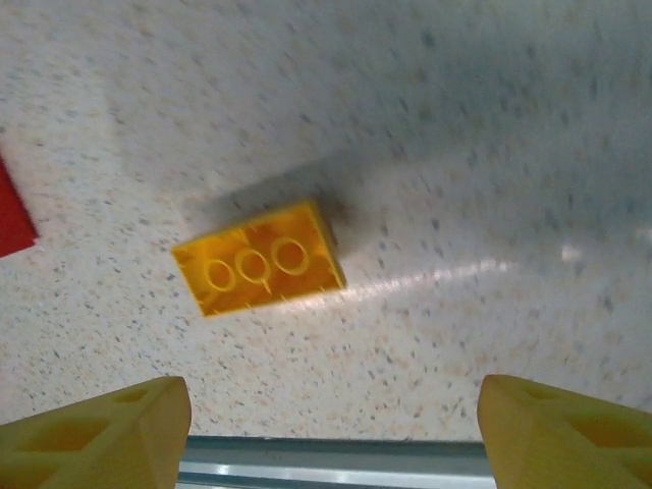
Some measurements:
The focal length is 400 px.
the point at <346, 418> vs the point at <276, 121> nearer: The point at <276, 121>
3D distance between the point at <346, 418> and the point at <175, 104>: 15.3 cm
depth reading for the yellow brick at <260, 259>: 14.5 cm
